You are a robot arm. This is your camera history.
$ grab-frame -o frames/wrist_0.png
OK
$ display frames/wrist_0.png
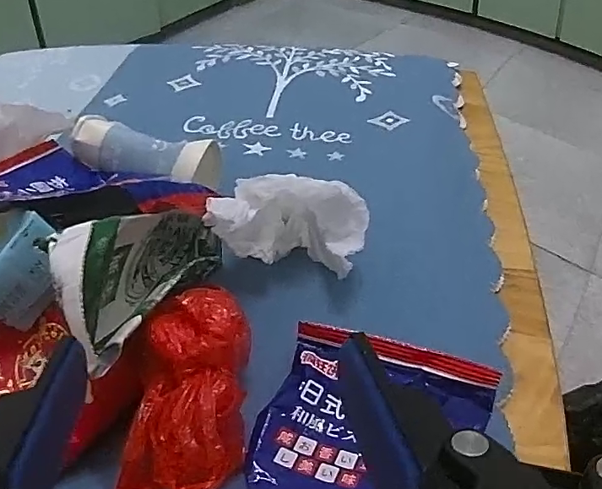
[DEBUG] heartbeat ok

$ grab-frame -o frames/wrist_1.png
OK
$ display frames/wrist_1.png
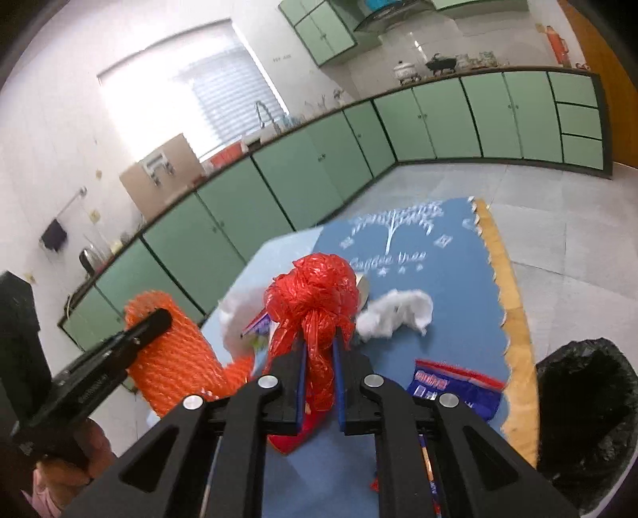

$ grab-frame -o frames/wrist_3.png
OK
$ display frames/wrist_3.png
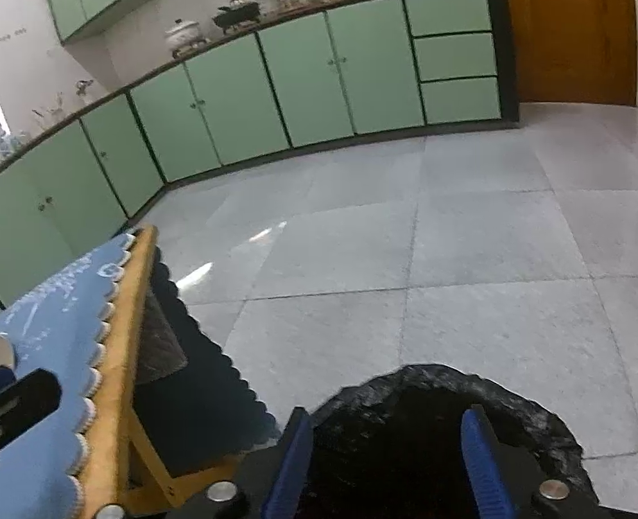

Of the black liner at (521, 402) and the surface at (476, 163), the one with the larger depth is the surface at (476, 163).
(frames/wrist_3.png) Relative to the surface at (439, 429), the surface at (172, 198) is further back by 75.4 in.
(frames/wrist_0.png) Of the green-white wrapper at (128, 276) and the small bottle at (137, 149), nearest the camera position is the green-white wrapper.
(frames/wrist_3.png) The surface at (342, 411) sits 16.3 in from the camera.
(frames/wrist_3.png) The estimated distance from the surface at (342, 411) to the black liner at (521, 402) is 7.7 in.
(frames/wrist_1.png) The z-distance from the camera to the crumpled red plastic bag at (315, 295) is 4.8 in.
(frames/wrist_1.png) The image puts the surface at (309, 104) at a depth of 82.9 in.
